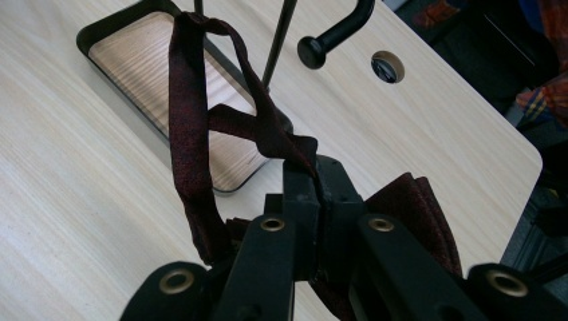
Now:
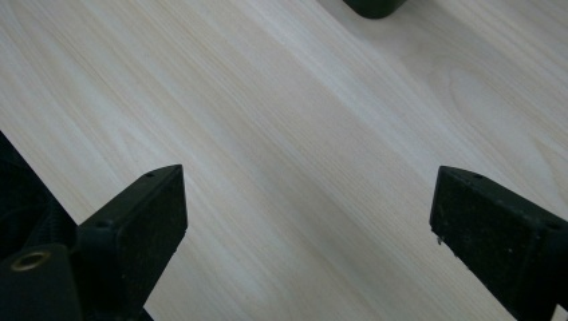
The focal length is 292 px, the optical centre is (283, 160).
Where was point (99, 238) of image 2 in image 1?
on the gripper
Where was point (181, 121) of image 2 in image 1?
[42, 293]
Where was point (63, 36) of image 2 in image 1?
out of view
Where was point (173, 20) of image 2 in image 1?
[45, 193]
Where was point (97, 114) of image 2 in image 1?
out of view
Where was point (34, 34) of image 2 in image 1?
out of view
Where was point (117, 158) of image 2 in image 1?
out of view
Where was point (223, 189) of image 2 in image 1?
out of view
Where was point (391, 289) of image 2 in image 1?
out of view
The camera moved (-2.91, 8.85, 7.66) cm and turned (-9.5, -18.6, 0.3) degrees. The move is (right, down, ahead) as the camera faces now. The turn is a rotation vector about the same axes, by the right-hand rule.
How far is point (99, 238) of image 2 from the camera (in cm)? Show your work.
Match in image 1: it moves with the camera, so can't triangulate
Depth by eye ≈ 6.0 cm
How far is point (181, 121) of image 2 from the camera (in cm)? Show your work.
Match in image 1: (42, 293)
Lens distortion: small
Corrected for the turn = (42, 293) rotated by (9.5, 18.6, -0.3) degrees = (179, 222)
Parallax in y = 222 - 121 = 101 px
Pixels from centre = 222 - 160 = 62 px
Depth = (focal length * move down - pixels from centre * move ahead) / parallax = (292 * 8.85 - 62 * 7.66) / 101 = (2584.2 - 474.92) / 101 = 2109.28 / 101 = 20.9 cm
